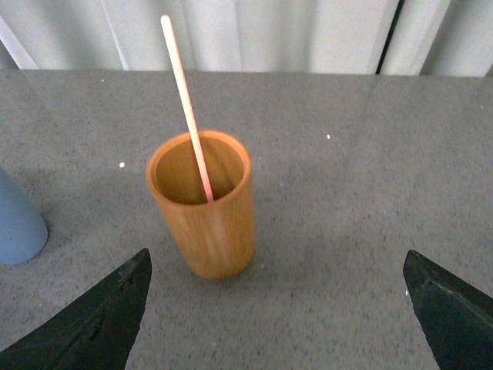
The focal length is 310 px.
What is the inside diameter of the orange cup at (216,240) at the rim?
7.3 cm
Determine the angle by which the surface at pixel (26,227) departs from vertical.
8°
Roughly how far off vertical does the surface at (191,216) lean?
1°
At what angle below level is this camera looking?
52°
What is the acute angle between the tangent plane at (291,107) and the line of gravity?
90°
